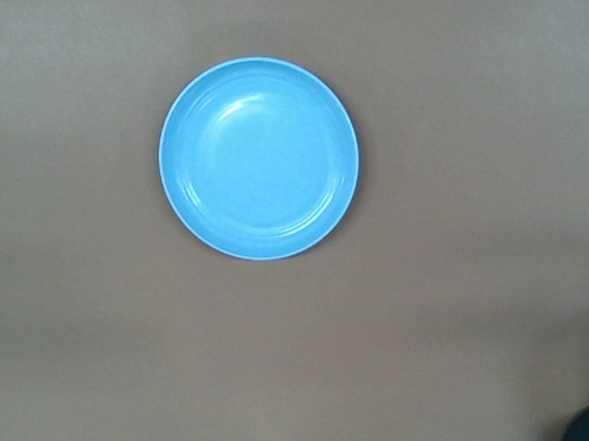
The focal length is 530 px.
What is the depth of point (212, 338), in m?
0.606
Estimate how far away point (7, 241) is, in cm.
58.3
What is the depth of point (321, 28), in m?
0.510
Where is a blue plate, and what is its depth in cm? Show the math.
Pixel: (258, 148)
Edges: (258, 58), (258, 259)
Apparent span = 259 − 58 = 201 px
True span ≈ 19.8 cm
Distance = focal length × true span / apparent span = 530 × 19.8 / 201 = 52.2 cm
